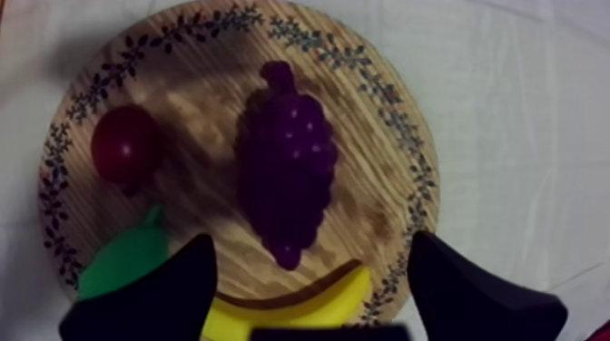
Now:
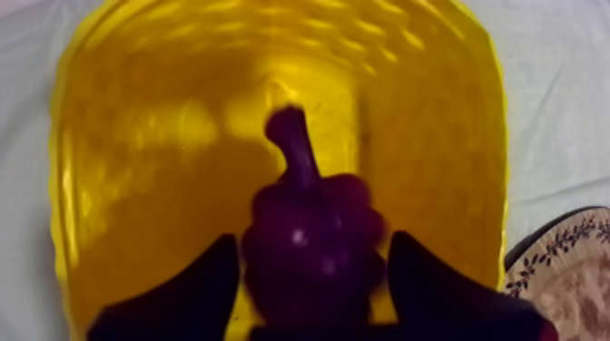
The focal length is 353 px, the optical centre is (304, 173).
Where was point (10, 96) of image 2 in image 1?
out of view
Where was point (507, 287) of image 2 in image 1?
[103, 68]
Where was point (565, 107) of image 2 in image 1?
out of view
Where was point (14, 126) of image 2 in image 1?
out of view
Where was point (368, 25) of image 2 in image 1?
out of view
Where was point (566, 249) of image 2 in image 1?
[203, 39]
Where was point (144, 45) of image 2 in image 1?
out of view
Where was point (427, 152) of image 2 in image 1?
out of view
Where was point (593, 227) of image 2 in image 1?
[258, 19]
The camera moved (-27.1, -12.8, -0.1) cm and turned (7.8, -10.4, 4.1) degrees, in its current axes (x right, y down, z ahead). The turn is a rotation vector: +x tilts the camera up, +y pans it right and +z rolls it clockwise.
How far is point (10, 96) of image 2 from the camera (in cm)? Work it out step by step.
Match in image 1: out of view, so can't triangulate
Estimated depth ≈ 21.6 cm
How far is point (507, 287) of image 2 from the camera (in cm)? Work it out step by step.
Match in image 1: (103, 68)
Lens distortion: too large to triangulate
Estimated depth ≈ 24.1 cm
